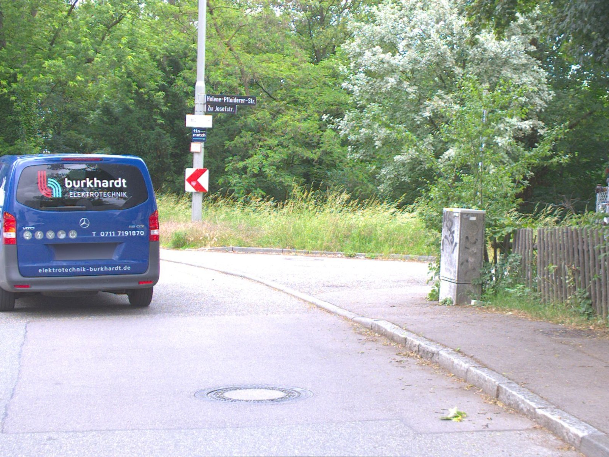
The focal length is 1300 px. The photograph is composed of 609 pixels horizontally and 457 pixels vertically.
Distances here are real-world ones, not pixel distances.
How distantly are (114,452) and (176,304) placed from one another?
804 centimetres

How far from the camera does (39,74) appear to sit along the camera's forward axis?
35806 millimetres

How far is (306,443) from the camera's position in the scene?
7614mm

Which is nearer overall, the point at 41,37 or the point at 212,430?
the point at 212,430

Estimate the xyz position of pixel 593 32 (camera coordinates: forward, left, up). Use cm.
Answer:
(1192, -265, 178)

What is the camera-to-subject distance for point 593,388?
8.77m

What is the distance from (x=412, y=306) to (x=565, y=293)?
1.85 meters

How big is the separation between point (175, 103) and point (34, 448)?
3152cm

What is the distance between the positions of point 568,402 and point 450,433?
994 mm

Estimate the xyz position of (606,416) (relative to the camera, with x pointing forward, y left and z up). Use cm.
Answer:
(778, -180, -111)

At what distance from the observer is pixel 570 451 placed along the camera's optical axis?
725 cm

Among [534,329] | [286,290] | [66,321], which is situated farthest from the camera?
[286,290]

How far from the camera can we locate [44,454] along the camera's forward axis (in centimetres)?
731

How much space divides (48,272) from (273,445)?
723 cm

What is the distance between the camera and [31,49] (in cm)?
3673

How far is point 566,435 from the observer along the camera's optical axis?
7.58 meters

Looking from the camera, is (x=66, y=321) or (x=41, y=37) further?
(x=41, y=37)

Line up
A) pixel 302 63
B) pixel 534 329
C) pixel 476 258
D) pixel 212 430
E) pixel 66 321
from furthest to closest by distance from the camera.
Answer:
pixel 302 63 → pixel 476 258 → pixel 66 321 → pixel 534 329 → pixel 212 430

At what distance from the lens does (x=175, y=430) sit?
812 centimetres

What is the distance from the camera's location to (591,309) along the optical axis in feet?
43.1

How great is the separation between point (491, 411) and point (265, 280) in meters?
10.9

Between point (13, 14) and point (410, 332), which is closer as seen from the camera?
point (410, 332)

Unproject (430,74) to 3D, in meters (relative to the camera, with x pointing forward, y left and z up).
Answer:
(30.65, -2.96, 3.59)
